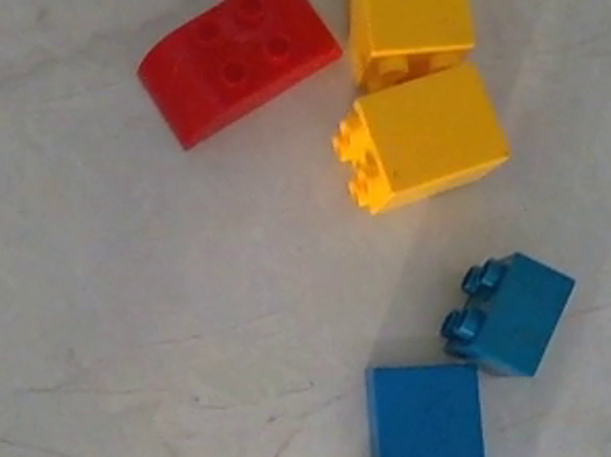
The range from the camera to the point at (x=475, y=185) is 282 mm.
The point at (x=597, y=313) lies at roughly 279 mm from the camera.
The vector from the point at (x=597, y=313) to the point at (x=545, y=377) has a length of 28 mm.
From where the picture was taken, the point at (x=377, y=27) is about 254 mm away.
Measured from the camera, the point at (x=394, y=443) is 248 mm away.
Measured in 3D, the distance from the point at (x=394, y=443) to the point at (x=558, y=391) is 61 mm.
The distance between the lens and the point at (x=392, y=309) is 271 mm.
The point at (x=558, y=391) appears at a camera distance of 272 mm.
